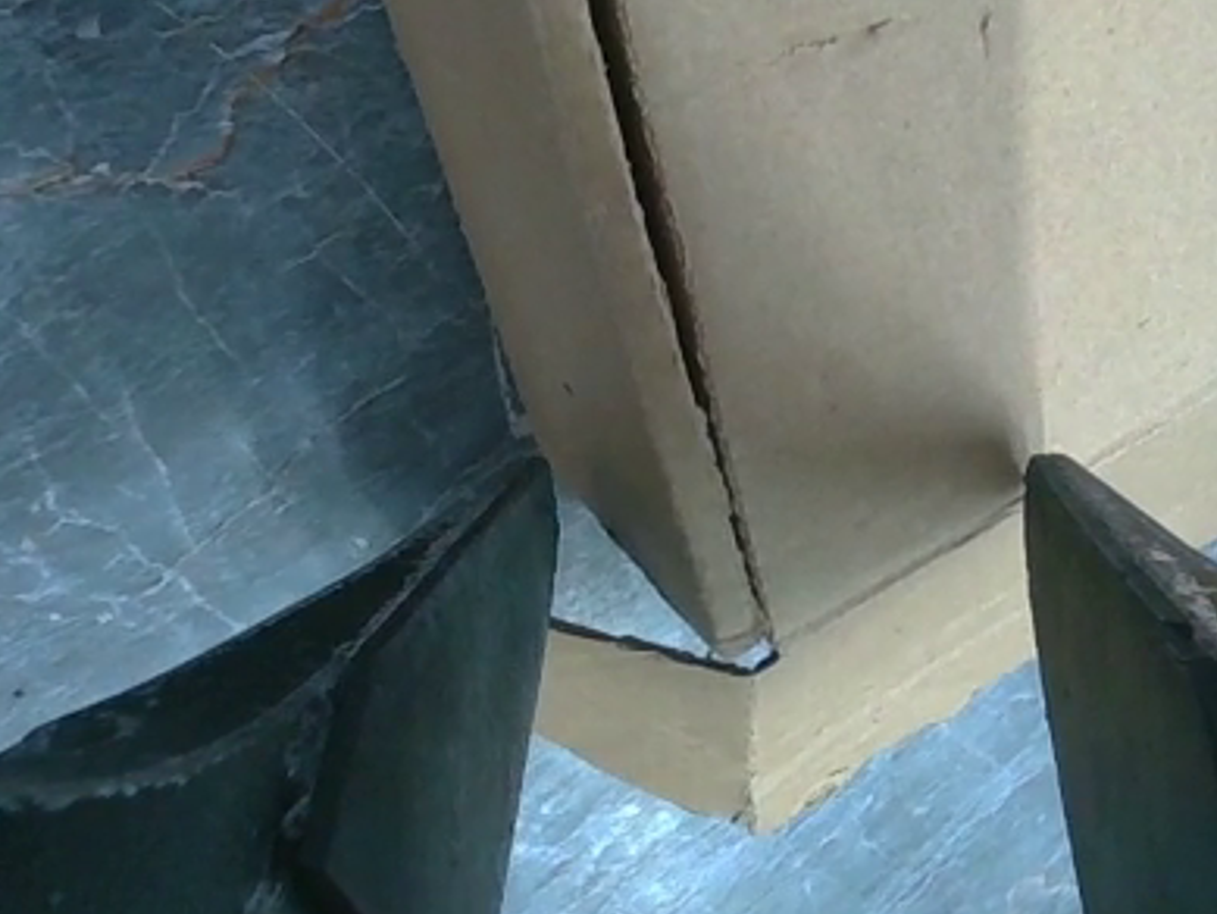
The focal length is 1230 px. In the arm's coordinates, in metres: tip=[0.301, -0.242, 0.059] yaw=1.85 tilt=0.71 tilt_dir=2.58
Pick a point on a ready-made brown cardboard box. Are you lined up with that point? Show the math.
Ready-made brown cardboard box: at (983, 17)
Going straight down, the gripper lands at: (772, 478)
Error right in the picture ≈ 0.015 m
Error up in the picture ≈ 0.056 m
Picture right, in the arm's axes = (cos(yaw), sin(yaw)) = (cos(1.85), sin(1.85)) = (-0.276, 0.961)
Picture up, in the arm's axes = (-sin(yaw), cos(yaw)) = (-0.961, -0.276)
Move = error right × picture right + error up × picture up = 0.015 × (-0.276, 0.961) + 0.056 × (-0.961, -0.276) = (-0.058, -0.001) m
Goal = tip + move = (0.301, -0.242) + (-0.058, -0.001) = (0.243, -0.243) m
Distance to move = √((-0.058)² + (-0.001)²) = 0.058 m
Lined up (within 0.02 m)? 0.058 ≥ 0.02, so no
